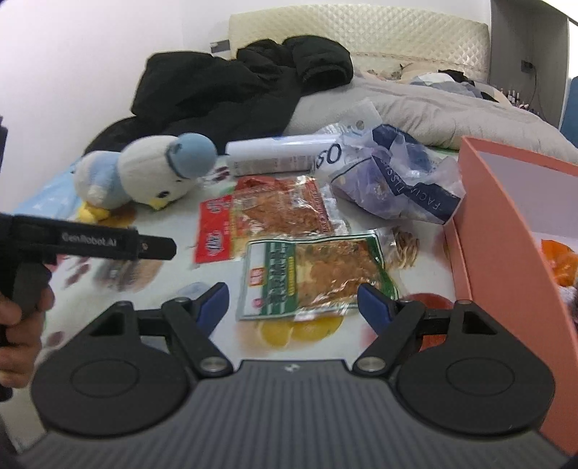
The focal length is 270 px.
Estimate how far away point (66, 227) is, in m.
0.11
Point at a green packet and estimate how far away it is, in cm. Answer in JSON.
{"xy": [303, 279], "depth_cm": 25.2}
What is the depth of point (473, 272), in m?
0.19
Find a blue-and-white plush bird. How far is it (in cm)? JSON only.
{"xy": [155, 170], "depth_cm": 32.4}
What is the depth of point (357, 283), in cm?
23.6
